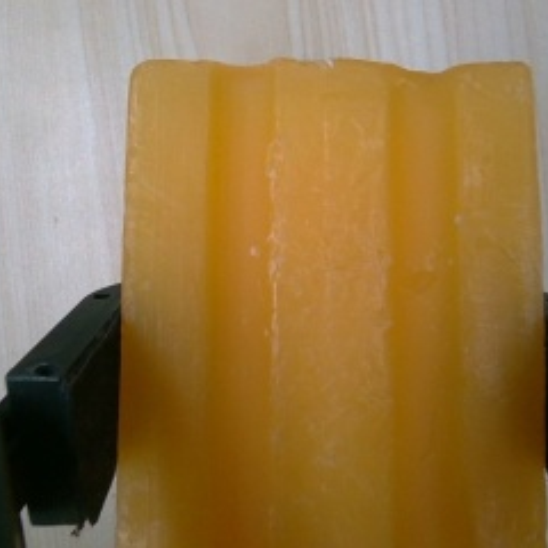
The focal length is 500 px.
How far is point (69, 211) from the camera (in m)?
0.176
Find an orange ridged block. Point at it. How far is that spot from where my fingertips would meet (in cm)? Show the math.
Where the fingertips would meet: at (309, 311), depth ≈ 11.2 cm
Orange ridged block: at (332, 263), depth ≈ 7.7 cm
Ahead = object depth - fingertip depth = 7.7 - 11.2 = -3.5 cm
Right of the fingertips ≈ 0.1 cm
Down from the fingertips ≈ -1.0 cm
Straight-line distance = sqrt(ahead^2 + right^2 + down^2) = sqrt((-3.5)^2 + 0.1^2 + (-1.0)^2) = 3.6 cm
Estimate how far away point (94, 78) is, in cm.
17.7
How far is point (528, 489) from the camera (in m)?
0.075
